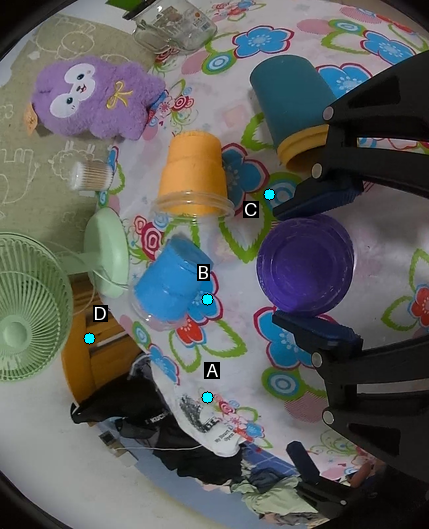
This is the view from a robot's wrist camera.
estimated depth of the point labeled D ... 478 millimeters
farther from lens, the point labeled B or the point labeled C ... The point labeled B
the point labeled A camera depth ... 272 millimeters
